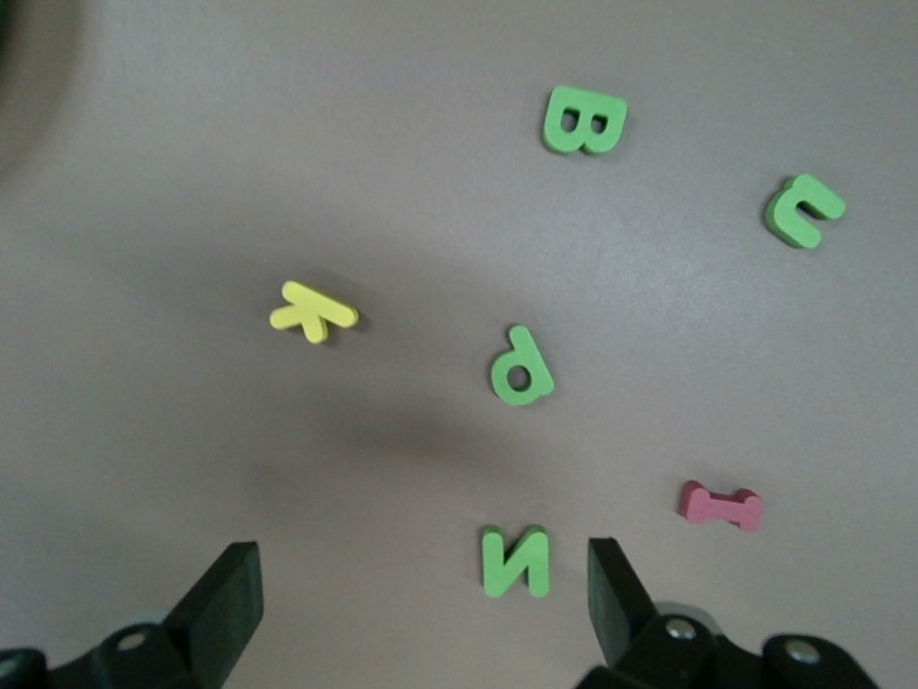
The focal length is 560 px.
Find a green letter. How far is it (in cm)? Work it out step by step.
Pixel: (531, 553)
Edge pixels: (482, 561), (548, 561)
Size in pixels = 548 - 482 = 66 px
Real size ~ 2.9 cm
Depth = focal length * real size / size in pixels = 560 * 2.9 / 66 = 24.6 cm
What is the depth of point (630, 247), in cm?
23.3
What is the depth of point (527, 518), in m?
0.251
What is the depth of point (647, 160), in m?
0.228
